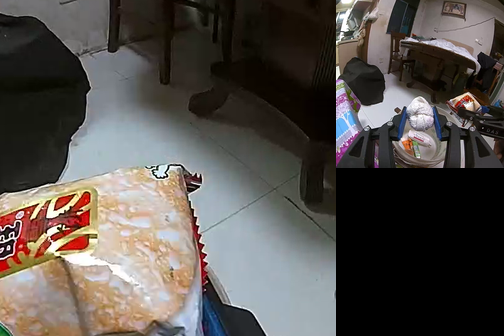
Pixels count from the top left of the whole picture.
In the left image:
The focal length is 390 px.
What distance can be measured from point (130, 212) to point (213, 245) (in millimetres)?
817

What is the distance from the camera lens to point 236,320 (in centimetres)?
8.7

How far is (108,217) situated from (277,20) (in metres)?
1.101

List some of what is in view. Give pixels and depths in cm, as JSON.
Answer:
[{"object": "red-and-orange snack bag", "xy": [96, 272], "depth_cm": 8.9}]

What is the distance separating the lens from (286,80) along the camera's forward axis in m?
1.110

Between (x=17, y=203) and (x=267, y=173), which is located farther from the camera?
(x=267, y=173)

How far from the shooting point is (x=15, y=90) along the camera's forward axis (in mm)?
1126

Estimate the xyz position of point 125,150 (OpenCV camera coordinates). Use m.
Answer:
(-0.128, -0.054, 1.166)

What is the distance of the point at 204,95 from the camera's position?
1282 millimetres

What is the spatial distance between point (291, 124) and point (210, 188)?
280 mm

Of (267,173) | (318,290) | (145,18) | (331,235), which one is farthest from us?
(145,18)

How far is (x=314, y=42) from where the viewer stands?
3.170 feet

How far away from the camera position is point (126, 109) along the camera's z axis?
1342 mm

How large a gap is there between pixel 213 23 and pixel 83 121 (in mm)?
1110

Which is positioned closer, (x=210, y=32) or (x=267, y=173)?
(x=267, y=173)

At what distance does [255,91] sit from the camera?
1.088 m

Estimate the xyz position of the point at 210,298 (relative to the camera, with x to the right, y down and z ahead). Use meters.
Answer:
(0.012, 0.034, 0.096)

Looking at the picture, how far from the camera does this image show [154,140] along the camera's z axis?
1205mm
